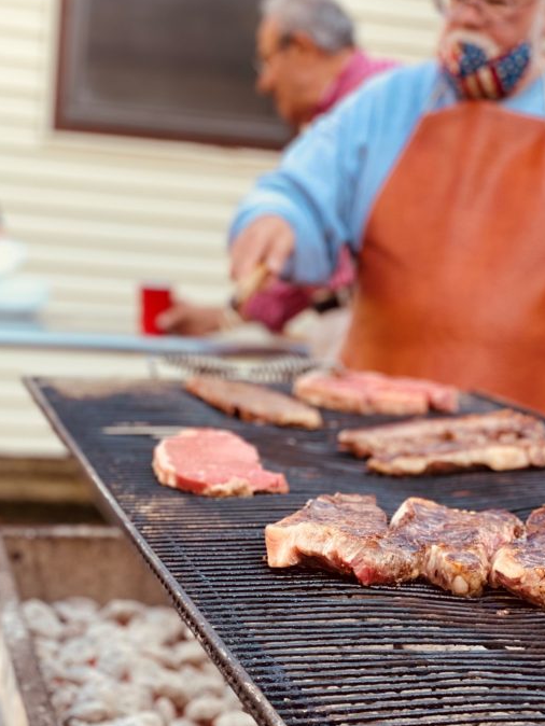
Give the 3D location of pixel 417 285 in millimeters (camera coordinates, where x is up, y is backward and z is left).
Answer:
(253, -4291, -476)

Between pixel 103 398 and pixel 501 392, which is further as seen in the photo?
pixel 501 392

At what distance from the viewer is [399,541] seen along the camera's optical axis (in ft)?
7.36

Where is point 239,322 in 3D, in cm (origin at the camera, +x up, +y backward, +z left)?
(18, -575, 14)

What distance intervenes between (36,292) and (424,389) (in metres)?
2.65

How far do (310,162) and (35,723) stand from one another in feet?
7.90

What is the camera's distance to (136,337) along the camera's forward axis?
216 inches

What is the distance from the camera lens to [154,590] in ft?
13.5

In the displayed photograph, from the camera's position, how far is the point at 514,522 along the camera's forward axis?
2427 millimetres

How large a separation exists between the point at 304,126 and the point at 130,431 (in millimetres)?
3585

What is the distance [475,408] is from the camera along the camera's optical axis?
371 centimetres

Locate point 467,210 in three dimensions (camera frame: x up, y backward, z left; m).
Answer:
(0.49, -4.25, -0.64)

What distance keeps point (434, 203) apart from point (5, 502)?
514cm

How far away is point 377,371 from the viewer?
4.48 metres

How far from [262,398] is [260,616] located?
5.26 feet

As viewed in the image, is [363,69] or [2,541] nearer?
[2,541]

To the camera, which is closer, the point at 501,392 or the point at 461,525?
the point at 461,525

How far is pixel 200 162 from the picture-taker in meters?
8.52

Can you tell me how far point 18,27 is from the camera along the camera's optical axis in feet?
26.8

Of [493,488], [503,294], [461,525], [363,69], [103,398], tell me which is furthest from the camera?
[363,69]

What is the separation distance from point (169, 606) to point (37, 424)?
4.54 meters

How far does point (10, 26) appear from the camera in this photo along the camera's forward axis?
816cm

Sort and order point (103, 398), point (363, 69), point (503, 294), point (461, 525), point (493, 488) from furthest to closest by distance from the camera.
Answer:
point (363, 69), point (503, 294), point (103, 398), point (493, 488), point (461, 525)
